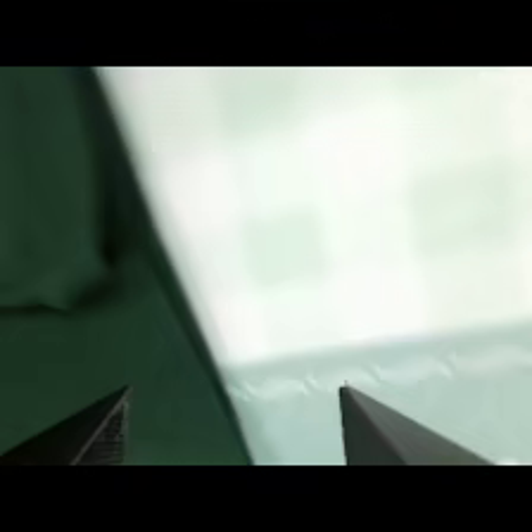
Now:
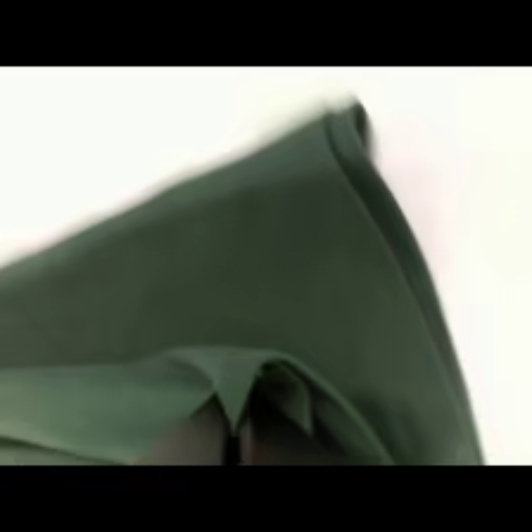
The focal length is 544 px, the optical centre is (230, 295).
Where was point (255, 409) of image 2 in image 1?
on the gripper
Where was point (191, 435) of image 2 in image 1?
on the gripper
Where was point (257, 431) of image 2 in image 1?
on the gripper
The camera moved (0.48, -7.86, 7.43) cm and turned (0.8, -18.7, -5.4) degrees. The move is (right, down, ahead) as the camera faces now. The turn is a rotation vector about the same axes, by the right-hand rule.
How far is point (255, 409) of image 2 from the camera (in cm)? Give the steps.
Same point in image 1: it moves with the camera, so can't triangulate
Depth: about 16.9 cm
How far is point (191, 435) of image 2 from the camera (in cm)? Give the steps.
Same point in image 1: it moves with the camera, so can't triangulate
Depth: about 14.8 cm
